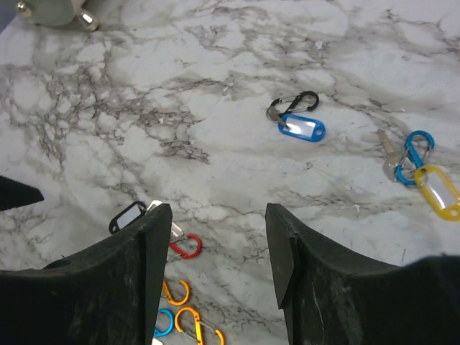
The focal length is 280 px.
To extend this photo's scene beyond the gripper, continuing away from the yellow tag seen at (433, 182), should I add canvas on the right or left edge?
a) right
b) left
b
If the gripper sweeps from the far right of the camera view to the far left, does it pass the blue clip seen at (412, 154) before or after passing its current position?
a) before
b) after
a
